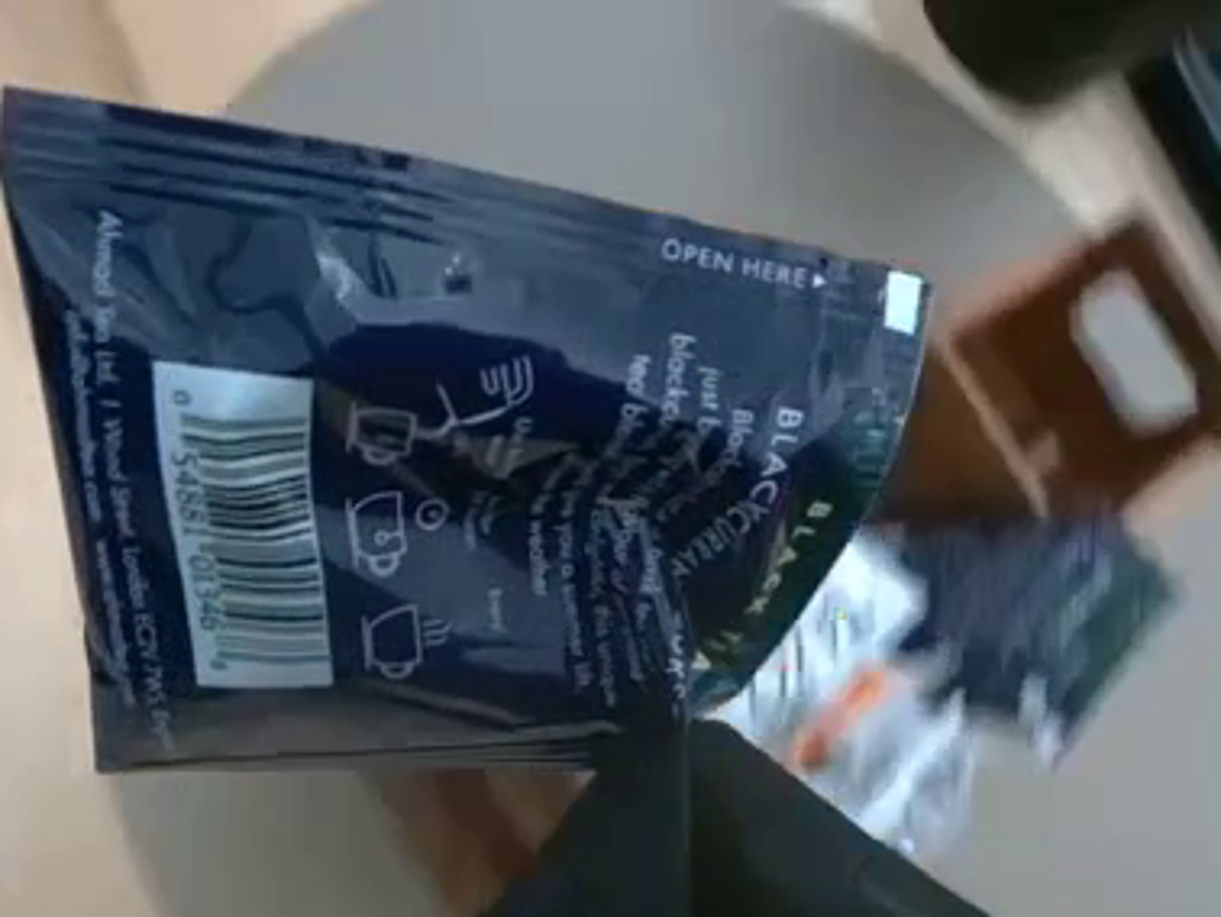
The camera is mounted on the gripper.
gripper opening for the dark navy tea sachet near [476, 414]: 71 millimeters
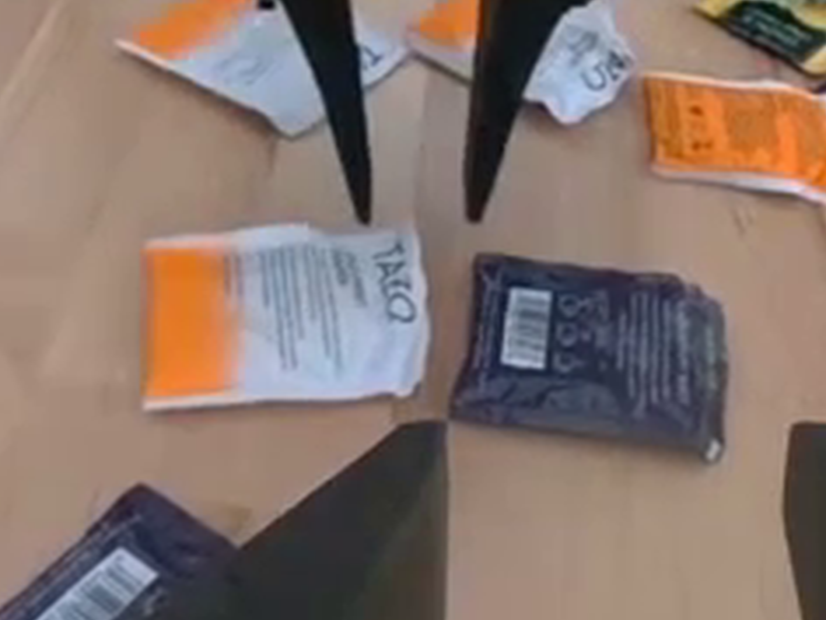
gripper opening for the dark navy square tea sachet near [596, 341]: 73 millimeters
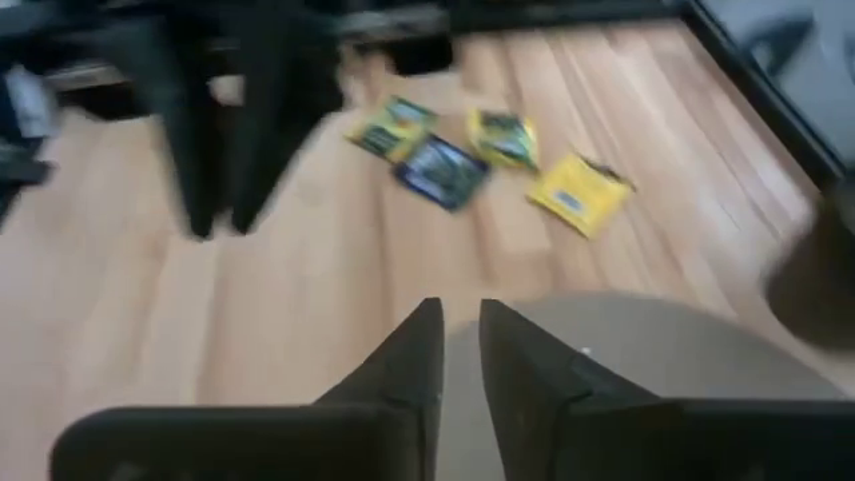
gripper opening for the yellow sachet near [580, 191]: 65 millimeters
